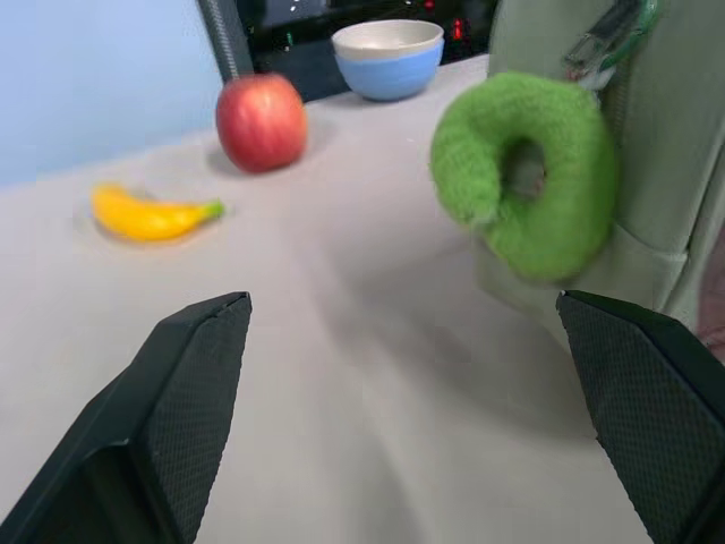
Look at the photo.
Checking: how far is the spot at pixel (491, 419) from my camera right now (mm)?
186mm.

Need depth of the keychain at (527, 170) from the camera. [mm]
It's 139mm away.

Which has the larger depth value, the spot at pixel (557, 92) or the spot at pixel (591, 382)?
I think the spot at pixel (557, 92).

